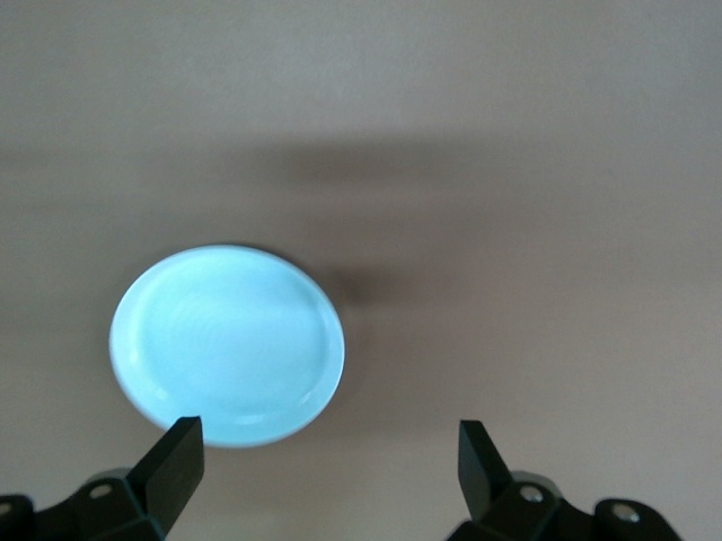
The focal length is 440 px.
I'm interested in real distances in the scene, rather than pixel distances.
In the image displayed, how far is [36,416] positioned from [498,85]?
47.0 cm

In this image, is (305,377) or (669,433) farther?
(669,433)

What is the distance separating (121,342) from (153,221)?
104 millimetres

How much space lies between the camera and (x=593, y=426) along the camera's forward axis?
1.412 ft

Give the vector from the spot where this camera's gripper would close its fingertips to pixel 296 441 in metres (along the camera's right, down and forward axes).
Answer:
(-0.053, 0.099, 0.246)

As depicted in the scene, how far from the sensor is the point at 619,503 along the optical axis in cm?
9.9

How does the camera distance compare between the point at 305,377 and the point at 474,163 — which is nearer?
the point at 474,163

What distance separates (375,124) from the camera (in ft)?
1.039

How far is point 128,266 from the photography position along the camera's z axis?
339 millimetres

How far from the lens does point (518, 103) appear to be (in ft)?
1.047

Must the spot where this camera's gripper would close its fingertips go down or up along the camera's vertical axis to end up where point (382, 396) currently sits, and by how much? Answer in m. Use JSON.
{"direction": "down", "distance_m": 0.054}

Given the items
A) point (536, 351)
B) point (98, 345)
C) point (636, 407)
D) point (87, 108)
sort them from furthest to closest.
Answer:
point (636, 407), point (536, 351), point (98, 345), point (87, 108)

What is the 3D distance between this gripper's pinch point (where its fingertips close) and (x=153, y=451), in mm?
64

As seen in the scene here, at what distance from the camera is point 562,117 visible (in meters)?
0.325

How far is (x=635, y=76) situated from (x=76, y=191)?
42.0 cm

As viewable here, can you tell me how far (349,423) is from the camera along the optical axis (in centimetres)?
40.7

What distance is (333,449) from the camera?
1.363 ft

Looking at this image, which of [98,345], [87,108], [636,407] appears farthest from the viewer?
[636,407]

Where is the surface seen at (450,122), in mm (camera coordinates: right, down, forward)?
(64, -111, 320)

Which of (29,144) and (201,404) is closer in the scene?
(29,144)

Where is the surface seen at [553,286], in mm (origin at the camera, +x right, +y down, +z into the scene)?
(163, 13, 374)

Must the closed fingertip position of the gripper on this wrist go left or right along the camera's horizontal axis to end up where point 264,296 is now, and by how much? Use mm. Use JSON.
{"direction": "left", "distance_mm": 70}

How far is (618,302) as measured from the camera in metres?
0.384

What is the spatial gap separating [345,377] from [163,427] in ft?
0.549

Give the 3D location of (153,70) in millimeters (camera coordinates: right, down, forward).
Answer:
(-142, -137, 294)

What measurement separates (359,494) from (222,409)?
0.165m
